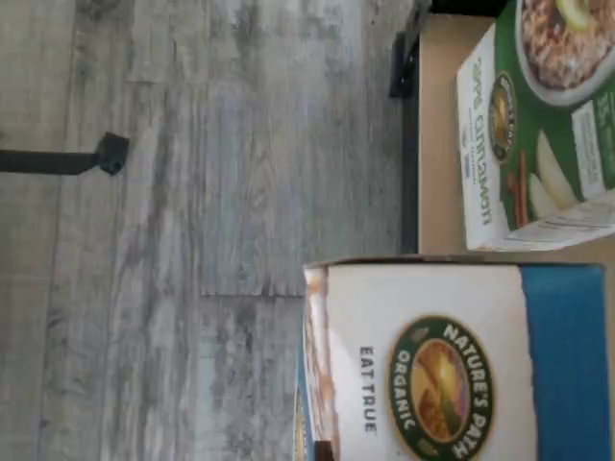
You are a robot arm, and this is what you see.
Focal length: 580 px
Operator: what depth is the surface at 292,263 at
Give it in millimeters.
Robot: 468 millimeters
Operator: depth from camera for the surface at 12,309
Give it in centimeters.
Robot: 45.6 centimeters
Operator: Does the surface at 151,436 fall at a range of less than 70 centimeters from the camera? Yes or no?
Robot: yes
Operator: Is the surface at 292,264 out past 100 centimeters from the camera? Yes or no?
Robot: no
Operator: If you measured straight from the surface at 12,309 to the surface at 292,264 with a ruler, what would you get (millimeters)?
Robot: 221 millimeters
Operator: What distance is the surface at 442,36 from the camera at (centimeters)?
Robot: 41.8 centimeters
